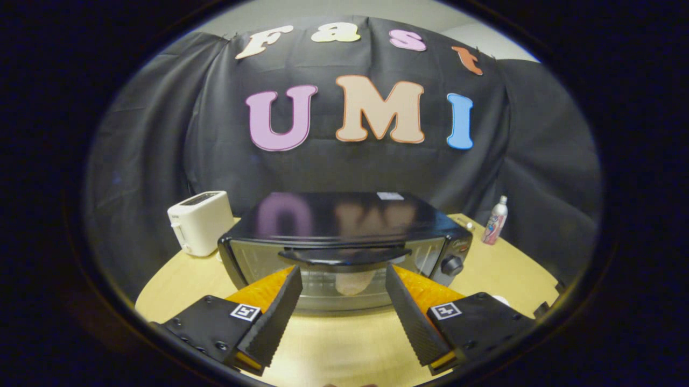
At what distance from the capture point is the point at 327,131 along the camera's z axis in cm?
59.1

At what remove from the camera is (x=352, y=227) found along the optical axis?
22.3 centimetres

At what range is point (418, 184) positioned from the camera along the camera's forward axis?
703 millimetres

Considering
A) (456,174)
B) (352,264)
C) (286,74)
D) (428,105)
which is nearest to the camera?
(352,264)

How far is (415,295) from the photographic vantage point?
0.090 m

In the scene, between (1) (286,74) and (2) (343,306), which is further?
(1) (286,74)

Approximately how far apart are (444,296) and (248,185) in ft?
2.453

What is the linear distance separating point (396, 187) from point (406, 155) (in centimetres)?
15.4

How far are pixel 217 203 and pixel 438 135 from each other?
86.6cm

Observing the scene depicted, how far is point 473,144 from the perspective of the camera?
0.650m

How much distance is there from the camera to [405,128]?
1.987 ft

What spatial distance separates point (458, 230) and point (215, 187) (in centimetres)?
87.7

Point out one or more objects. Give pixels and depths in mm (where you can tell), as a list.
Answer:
- round wooden table [344, 344]
- black toaster oven [344, 236]: 199 mm
- white pop-up toaster [200, 221]: 342 mm
- round knob [452, 265]: 198 mm

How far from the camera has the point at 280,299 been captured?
0.286 ft

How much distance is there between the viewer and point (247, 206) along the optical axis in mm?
681

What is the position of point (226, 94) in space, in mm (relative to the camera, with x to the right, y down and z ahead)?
(-529, -534, 487)

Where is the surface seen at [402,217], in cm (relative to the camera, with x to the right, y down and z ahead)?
(8.4, 2.9, 25.8)

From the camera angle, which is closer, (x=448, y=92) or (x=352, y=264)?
(x=352, y=264)
